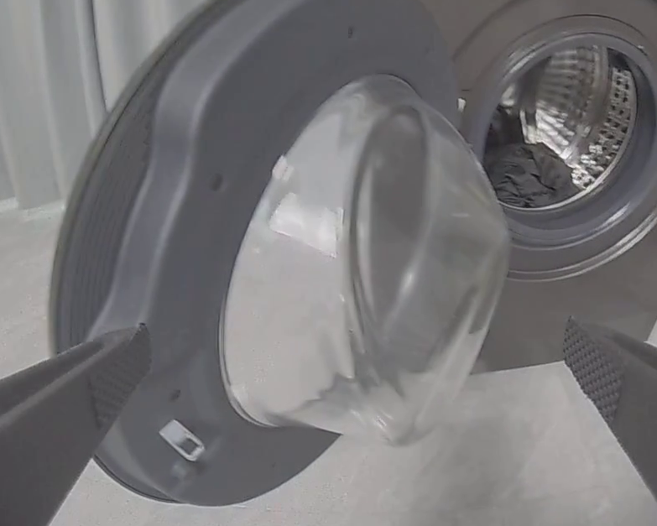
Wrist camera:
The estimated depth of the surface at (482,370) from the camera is 79.3 centimetres.
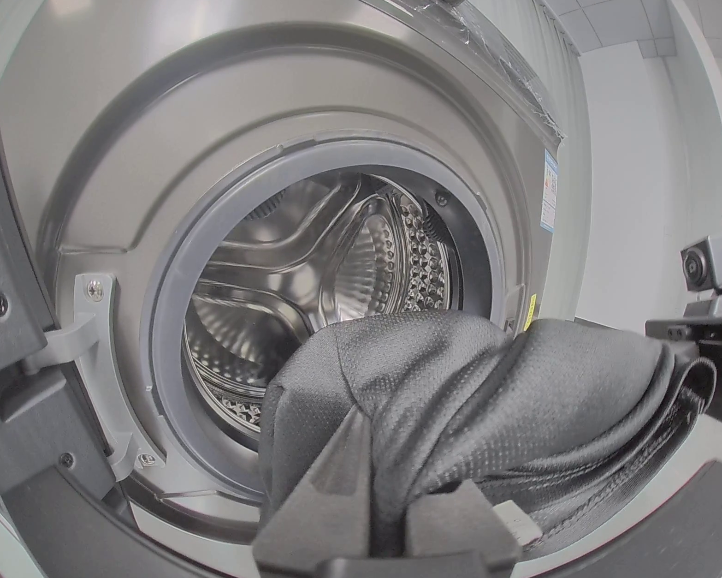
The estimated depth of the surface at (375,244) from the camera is 51.2 centimetres.
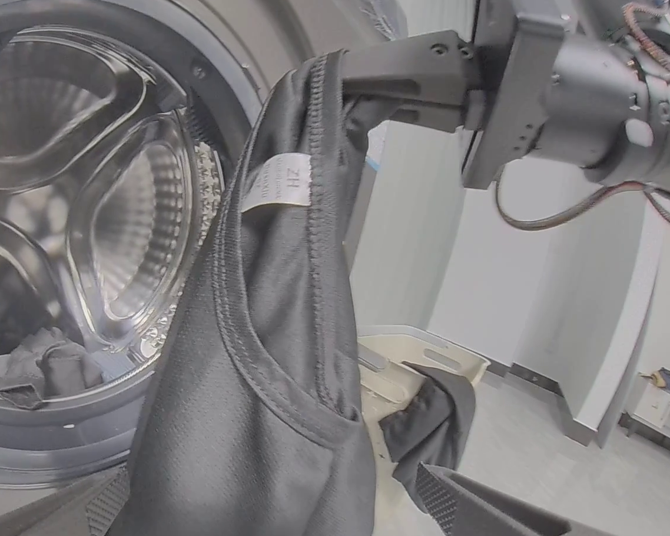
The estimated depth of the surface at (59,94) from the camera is 28.1 centimetres.
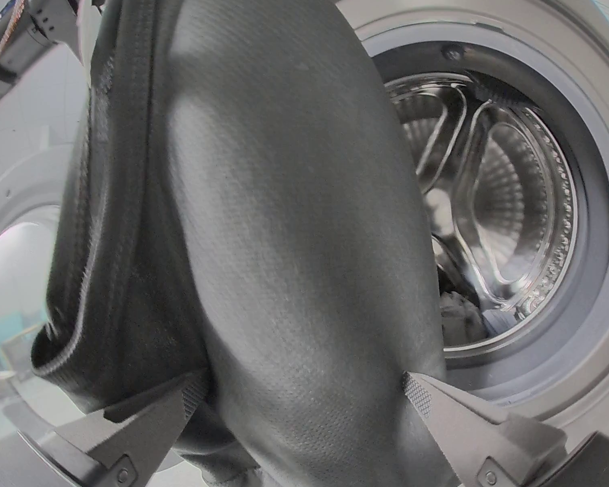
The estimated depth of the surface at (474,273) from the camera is 33.7 centimetres.
